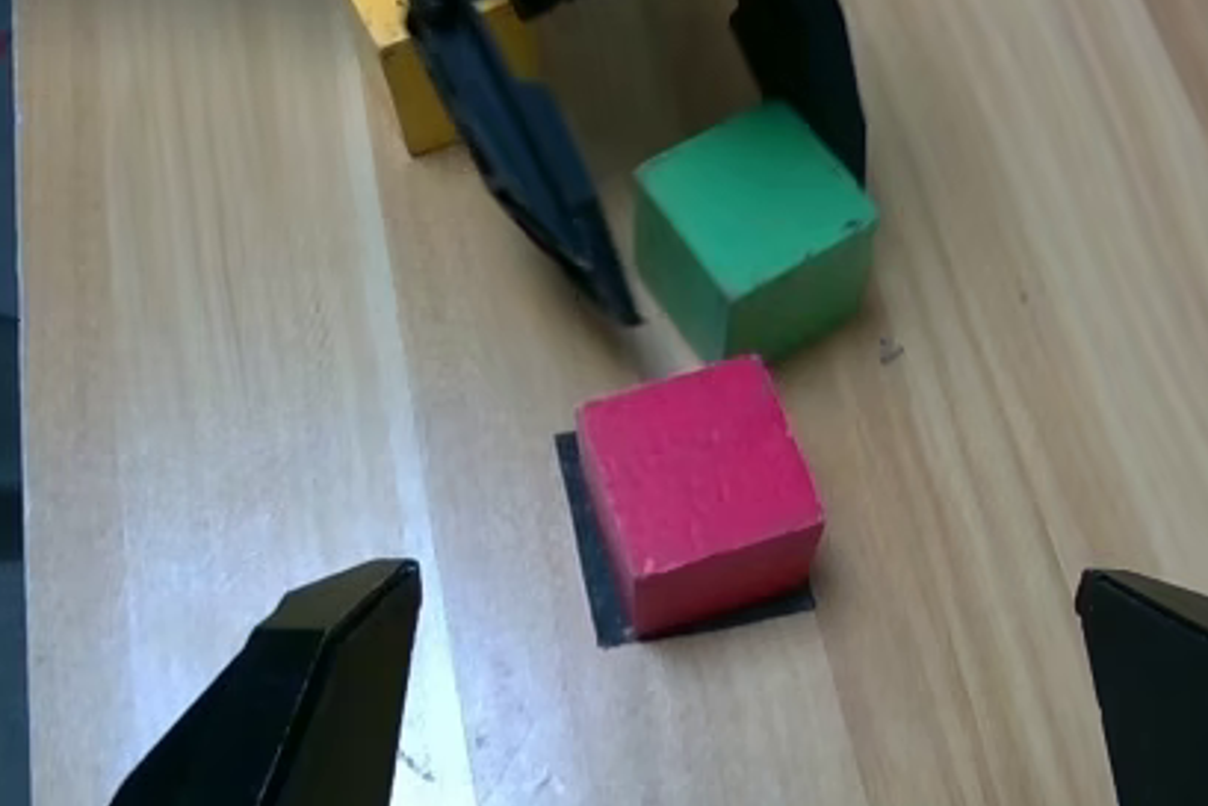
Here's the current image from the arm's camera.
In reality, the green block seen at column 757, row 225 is 0.05 m wide.
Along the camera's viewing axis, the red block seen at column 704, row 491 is 0.23 m out.
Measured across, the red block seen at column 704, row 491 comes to 0.04 m.
